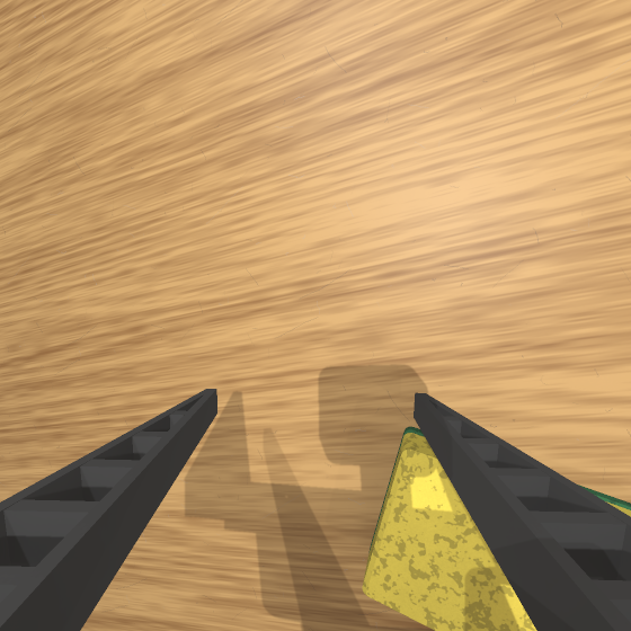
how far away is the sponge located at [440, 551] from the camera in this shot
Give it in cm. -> 12.9 centimeters
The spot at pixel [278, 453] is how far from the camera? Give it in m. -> 0.177 meters
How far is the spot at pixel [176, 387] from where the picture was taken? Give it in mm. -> 194 millimeters
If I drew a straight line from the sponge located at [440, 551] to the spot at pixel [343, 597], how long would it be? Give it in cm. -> 7.6 centimeters
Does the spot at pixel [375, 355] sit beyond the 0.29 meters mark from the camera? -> no
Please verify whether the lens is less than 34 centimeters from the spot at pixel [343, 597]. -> yes
